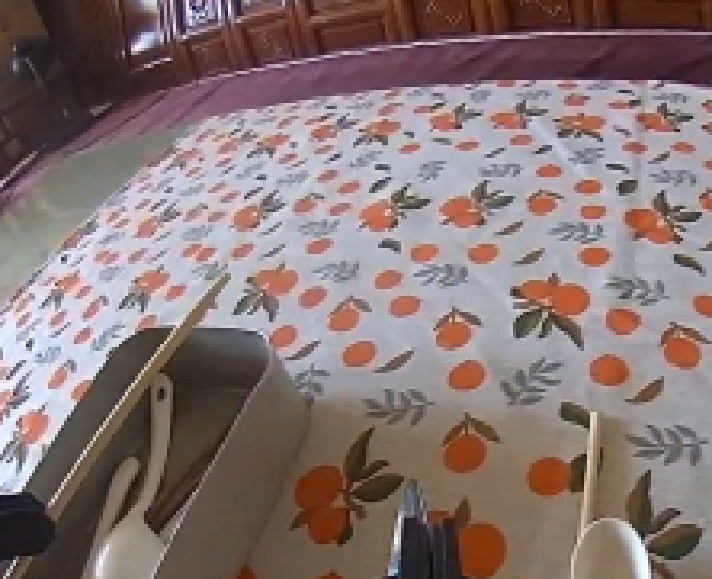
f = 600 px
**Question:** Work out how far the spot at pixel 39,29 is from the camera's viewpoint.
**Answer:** 179.0 cm

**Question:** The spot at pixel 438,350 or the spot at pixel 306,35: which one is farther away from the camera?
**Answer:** the spot at pixel 306,35

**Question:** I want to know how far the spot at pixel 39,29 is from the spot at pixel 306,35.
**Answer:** 110.1 cm

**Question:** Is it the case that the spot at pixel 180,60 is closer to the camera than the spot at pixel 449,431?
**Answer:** no

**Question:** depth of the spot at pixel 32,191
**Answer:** 96.3 cm

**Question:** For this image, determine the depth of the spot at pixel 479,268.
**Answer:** 38.6 cm

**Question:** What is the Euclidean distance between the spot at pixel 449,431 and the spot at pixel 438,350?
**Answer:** 5.9 cm

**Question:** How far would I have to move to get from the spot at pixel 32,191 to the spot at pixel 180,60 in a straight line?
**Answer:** 88.2 cm

